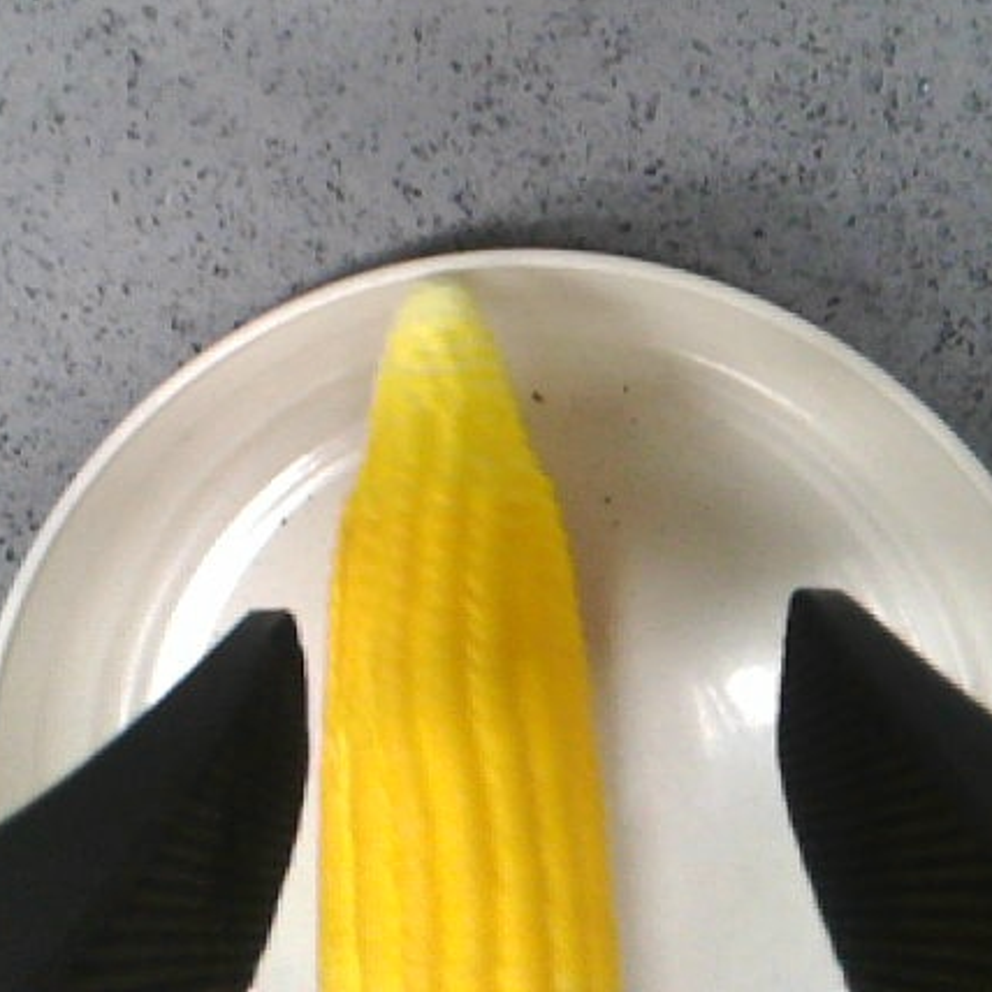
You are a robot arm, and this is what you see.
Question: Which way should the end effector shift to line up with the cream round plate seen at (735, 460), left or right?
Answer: right

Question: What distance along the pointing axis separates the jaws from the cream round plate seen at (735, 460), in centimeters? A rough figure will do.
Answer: 9

